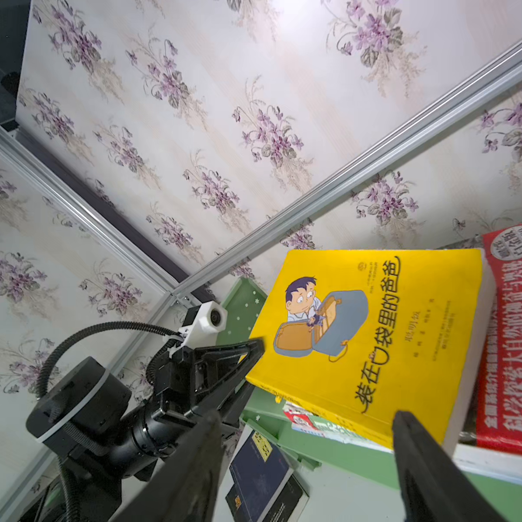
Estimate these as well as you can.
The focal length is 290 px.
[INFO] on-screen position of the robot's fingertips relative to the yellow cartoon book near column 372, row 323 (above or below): below
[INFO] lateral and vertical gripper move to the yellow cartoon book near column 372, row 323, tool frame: 57 millimeters right; 63 millimeters down
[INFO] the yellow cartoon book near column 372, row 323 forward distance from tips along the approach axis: 131 millimeters
